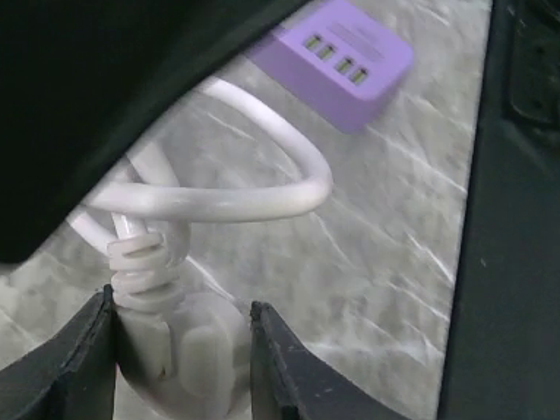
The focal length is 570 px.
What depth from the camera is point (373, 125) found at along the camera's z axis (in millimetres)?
335

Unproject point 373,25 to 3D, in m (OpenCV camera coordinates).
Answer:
(0.051, -0.101, 0.329)

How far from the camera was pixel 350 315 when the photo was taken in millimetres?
282

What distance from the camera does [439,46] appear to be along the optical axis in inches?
14.54

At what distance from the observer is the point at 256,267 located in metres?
0.29

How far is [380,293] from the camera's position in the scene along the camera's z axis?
29.0 cm

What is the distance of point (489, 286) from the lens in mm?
298

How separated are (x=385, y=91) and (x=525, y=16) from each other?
0.406 ft

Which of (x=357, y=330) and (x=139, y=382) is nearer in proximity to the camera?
(x=139, y=382)

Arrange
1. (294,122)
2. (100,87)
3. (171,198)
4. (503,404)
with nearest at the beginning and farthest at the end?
(100,87)
(171,198)
(503,404)
(294,122)

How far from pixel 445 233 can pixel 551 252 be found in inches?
2.16

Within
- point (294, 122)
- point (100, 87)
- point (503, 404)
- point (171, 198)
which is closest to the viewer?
point (100, 87)

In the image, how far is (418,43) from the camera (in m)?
0.37

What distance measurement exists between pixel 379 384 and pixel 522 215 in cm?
12.3

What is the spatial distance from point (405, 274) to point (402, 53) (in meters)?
0.12

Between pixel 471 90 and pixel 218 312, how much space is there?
27.1 centimetres

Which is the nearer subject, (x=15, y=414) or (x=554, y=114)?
(x=15, y=414)

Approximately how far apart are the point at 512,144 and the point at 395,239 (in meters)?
0.09

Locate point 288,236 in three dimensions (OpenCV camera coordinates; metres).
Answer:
(0.004, 0.014, 0.297)

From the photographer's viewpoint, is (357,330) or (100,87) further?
(357,330)

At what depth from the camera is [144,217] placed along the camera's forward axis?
0.12m

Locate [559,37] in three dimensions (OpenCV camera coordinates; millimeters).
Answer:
(166, -103, 369)

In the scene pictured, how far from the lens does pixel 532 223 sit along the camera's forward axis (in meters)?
0.32
